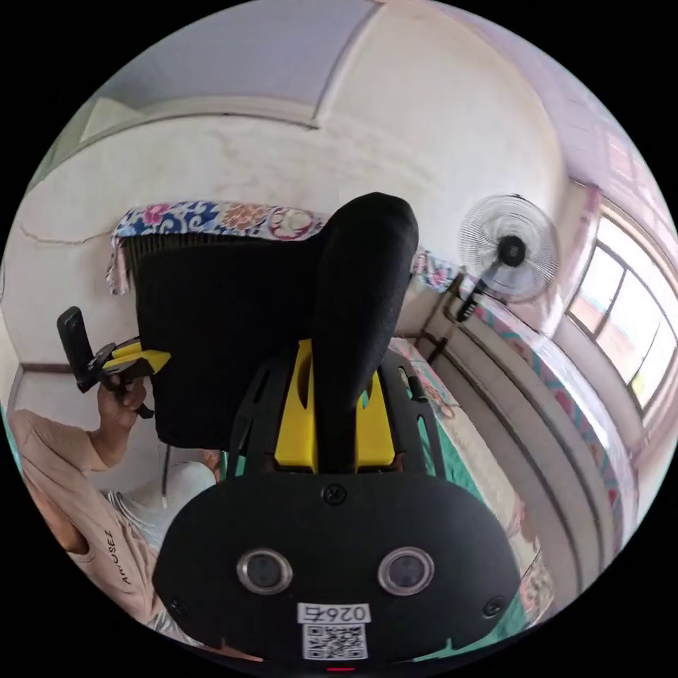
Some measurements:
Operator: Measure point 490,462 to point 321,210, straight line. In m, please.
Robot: about 1.381 metres
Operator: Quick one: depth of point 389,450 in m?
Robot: about 0.062 metres
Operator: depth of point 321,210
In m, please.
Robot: about 0.782 metres
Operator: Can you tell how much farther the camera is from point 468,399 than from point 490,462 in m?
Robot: about 0.579 metres
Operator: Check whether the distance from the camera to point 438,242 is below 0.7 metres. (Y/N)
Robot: N
